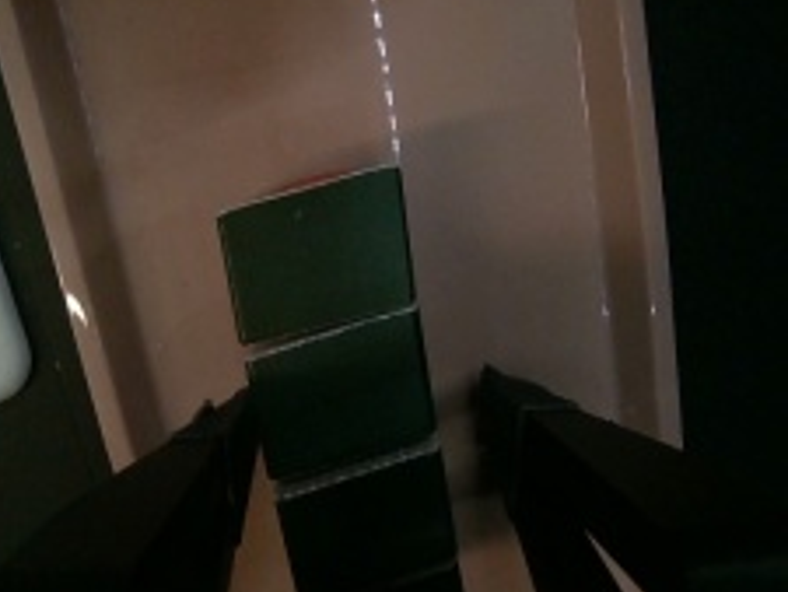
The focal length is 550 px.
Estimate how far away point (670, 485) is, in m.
0.085
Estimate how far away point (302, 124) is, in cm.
14.3
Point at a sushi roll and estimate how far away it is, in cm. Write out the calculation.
Pixel: (341, 422)
Endpoints: (260, 423), (422, 377)
Span in pixels = √((422 − 260)² + (423 − 377)²) = 168 px
Physical span ≈ 3.6 cm
Depth = focal length × physical span ÷ span in pixels = 550 × 3.6 ÷ 168 = 11.8 cm
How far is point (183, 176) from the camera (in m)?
0.143
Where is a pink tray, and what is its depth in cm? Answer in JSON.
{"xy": [201, 71], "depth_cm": 13.9}
